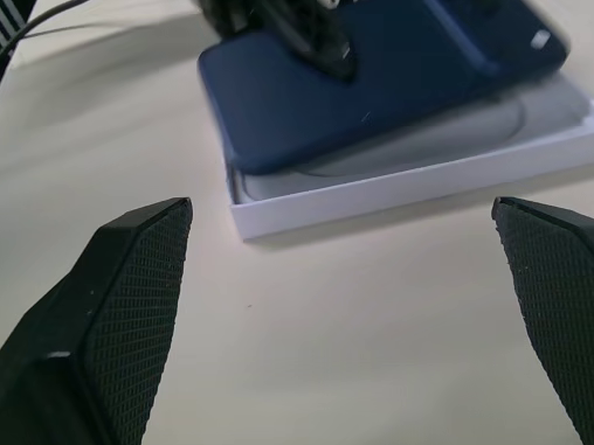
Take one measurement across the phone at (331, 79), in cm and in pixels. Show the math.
Physical size ≈ 15.8 cm
Endpoints: (215, 117), (537, 13)
Size in pixels = √((537 − 215)² + (117 − 13)²) = 338 px
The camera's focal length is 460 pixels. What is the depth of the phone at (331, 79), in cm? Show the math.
Depth = focal length × physical size ÷ size in pixels = 460 × 15.8 ÷ 338 = 21.5 cm
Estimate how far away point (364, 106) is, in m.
0.19
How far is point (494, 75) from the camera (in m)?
0.20
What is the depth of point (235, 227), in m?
0.20
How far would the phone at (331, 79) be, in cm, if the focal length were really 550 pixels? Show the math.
Depth = focal length × physical size ÷ size in pixels = 550 × 15.8 ÷ 338 = 25.7 cm
